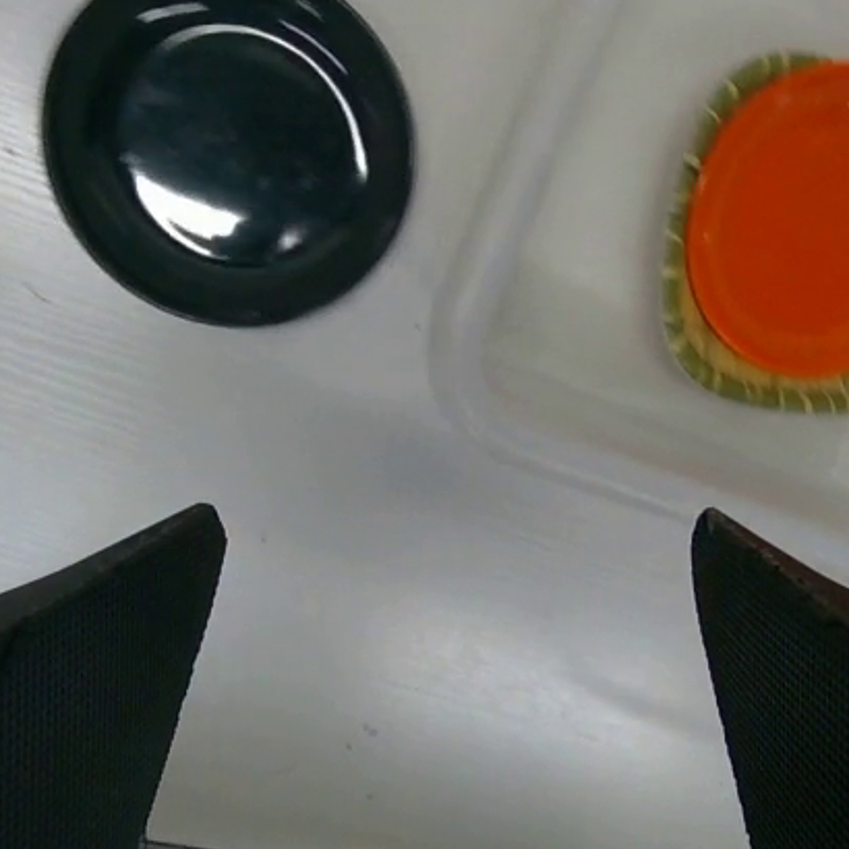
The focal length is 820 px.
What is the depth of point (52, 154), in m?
0.33
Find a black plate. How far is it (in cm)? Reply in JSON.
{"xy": [228, 148], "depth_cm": 34.6}
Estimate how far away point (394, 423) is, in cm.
39.7
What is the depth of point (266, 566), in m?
0.39
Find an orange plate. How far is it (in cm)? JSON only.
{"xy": [827, 224], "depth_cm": 40.5}
